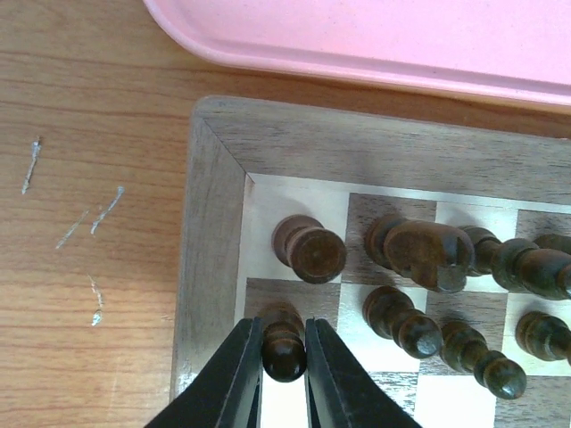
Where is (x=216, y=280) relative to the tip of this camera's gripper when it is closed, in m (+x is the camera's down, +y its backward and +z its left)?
(-0.014, -0.014, 0.021)

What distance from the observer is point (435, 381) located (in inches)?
4.72

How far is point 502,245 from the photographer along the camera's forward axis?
9.4 centimetres

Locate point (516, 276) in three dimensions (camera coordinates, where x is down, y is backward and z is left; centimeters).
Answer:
(1.6, -8.9, -6.0)

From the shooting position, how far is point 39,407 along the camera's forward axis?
129mm

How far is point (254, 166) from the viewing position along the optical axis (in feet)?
0.357

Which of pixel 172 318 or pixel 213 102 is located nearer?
pixel 213 102

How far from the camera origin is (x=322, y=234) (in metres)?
0.081

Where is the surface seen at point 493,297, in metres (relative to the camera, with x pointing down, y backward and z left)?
(0.029, -0.121, -0.074)

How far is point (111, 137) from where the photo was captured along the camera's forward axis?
0.126m

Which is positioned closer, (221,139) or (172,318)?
(221,139)

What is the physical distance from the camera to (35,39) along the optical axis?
0.398ft

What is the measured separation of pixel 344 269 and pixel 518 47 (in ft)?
0.387

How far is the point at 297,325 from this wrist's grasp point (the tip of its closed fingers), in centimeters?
0.6

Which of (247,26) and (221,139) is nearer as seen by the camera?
(221,139)

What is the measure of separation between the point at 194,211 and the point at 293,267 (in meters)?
0.042

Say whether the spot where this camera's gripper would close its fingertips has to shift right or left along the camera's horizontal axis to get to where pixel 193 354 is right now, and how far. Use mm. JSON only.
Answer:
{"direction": "left", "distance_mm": 29}

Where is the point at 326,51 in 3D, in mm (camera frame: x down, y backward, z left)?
(-62, -131, -17)

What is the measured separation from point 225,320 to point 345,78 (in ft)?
0.302

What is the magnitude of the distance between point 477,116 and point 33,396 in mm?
205

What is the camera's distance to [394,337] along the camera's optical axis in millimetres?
97

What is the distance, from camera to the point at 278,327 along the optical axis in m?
0.095

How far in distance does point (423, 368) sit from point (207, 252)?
83mm

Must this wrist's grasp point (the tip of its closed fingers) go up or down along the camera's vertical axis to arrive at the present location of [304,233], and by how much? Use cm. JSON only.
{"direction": "up", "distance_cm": 3.0}

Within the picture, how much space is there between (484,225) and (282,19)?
0.104 meters
